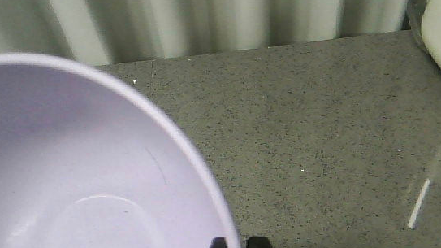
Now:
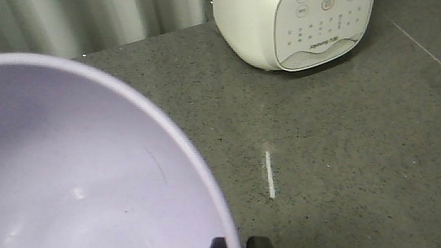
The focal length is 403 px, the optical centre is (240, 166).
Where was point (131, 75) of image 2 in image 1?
[318, 75]
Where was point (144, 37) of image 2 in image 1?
[331, 36]
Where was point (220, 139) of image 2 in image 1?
[423, 168]
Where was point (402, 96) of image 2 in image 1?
out of view
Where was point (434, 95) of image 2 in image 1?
out of view
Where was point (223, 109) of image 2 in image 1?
[425, 133]
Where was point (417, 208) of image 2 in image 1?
out of view
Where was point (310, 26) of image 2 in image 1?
out of view
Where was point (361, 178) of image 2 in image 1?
out of view
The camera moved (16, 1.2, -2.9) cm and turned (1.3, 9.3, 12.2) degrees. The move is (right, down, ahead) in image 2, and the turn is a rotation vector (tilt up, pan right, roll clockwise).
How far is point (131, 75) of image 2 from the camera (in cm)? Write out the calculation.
Match in image 1: (318, 75)
Lens distortion: small
With the camera's turn undone = (318, 75) rotated by (-1.3, -9.3, -12.2) degrees = (232, 78)
Shift in x = 232 - 131 = 101 px
Pixels from centre = 232 - 240 = -8 px
Depth = (focal length · move right - pixels from centre · move ahead) / shift = (403 · 16 - (-8) · (-2.9)) / 101 = (6448 - 23.2) / 101 = 6424.8 / 101 = 63.6 cm
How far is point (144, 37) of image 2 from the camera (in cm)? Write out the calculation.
Match in image 1: (331, 36)
Lens distortion: small
With the camera's turn undone = (331, 36) rotated by (-1.3, -9.3, -12.2) degrees = (237, 39)
Shift in x = 237 - 144 = 93 px
Pixels from centre = 237 - 240 = -3 px
Depth = (focal length · move right - pixels from centre · move ahead) / shift = (403 · 16 - (-3) · (-2.9)) / 93 = (6448 - 8.7) / 93 = 6439.3 / 93 = 69.2 cm
